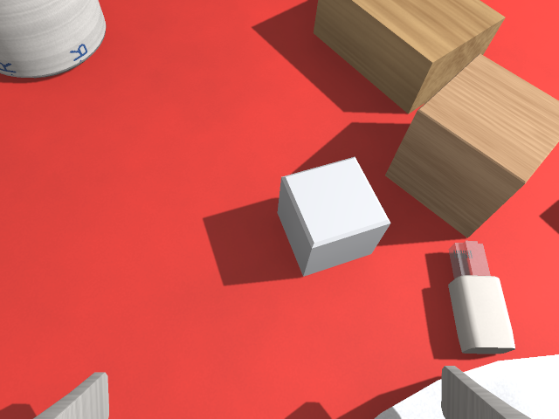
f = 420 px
Which side would I find the block at (407, 41) on relative to my fingers, left or right? Right
camera image wise should i go up or down to be aiming at the plug at (478, 302) Up
The cube at (475, 144): does the gripper go up or down in its camera picture to point straight at it? Up
Question for the scene: gripper goes 2 centimeters ahead in its facing direction — is the plug at (478, 302) still beyond it? Yes
how much to nudge the hand left or right for the cube at (475, 144) 7.2 centimeters to the right
